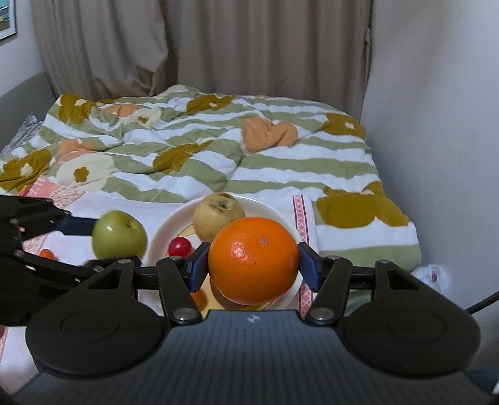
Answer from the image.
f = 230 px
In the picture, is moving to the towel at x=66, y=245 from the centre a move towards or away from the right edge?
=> away from
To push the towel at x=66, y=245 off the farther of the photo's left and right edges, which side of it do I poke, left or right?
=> left
